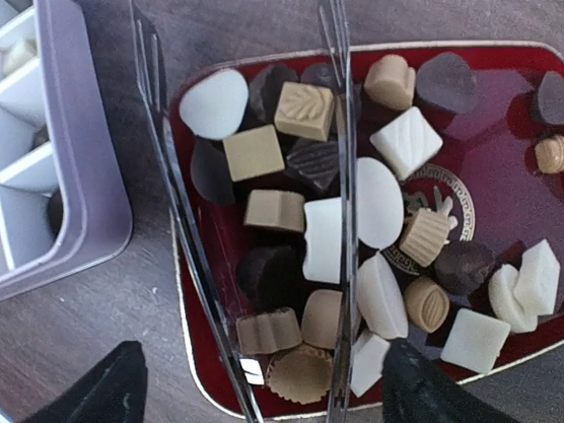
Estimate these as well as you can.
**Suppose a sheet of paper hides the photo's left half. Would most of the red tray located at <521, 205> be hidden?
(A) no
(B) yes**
(A)

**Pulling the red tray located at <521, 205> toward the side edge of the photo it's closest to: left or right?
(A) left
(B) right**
(B)

